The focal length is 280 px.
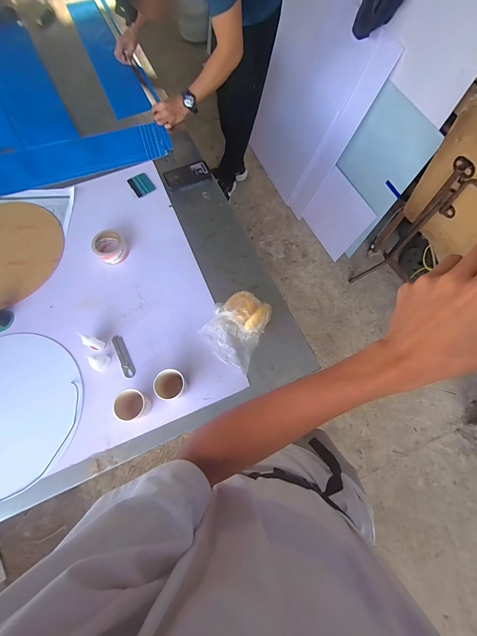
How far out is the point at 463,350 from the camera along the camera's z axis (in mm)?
220

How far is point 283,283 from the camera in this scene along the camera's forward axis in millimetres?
1712

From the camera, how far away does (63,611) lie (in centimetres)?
17.0

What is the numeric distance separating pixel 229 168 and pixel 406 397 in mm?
1723

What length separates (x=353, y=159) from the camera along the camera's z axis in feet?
4.78

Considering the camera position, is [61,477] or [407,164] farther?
[407,164]

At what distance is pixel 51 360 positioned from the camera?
1014 mm

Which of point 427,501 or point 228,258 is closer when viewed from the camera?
point 228,258

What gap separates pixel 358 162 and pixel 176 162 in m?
0.99

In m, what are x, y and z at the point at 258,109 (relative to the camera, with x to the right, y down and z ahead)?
(0.109, -1.143, 1.507)

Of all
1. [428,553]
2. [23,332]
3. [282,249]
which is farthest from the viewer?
[282,249]

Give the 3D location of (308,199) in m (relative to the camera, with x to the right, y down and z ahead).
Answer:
(0.449, -0.761, 1.764)

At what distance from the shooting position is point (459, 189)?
1023 millimetres

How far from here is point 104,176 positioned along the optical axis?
1007mm

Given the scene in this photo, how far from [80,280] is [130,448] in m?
0.53

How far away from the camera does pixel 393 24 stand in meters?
1.09

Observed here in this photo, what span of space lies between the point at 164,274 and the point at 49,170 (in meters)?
0.69

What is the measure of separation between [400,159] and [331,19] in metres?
0.65

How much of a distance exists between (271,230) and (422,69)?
3.245 feet

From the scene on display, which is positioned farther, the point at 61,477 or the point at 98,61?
the point at 98,61

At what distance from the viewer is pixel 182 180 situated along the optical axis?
97.5 cm

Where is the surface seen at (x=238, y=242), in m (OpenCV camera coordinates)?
(0.001, -0.245, 0.895)

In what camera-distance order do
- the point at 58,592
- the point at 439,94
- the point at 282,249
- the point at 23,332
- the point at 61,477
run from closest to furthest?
the point at 58,592
the point at 61,477
the point at 23,332
the point at 439,94
the point at 282,249
